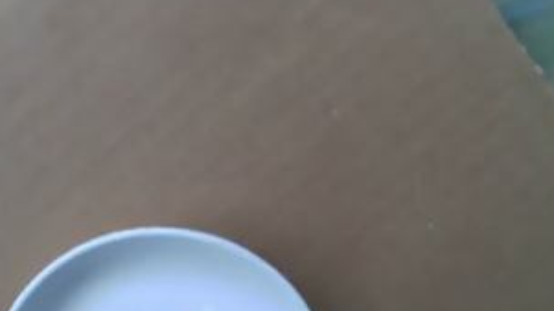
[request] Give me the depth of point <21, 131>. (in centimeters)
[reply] It's roughly 23.8 cm from the lens.
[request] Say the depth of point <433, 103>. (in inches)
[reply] The camera is 10.2 in from point <433, 103>.
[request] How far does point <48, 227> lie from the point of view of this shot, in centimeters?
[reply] The camera is 24.6 cm from point <48, 227>.
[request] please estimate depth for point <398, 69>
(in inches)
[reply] Close to 10.0 in.
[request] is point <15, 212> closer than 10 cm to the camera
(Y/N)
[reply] N
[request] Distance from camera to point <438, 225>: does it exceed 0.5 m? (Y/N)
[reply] N
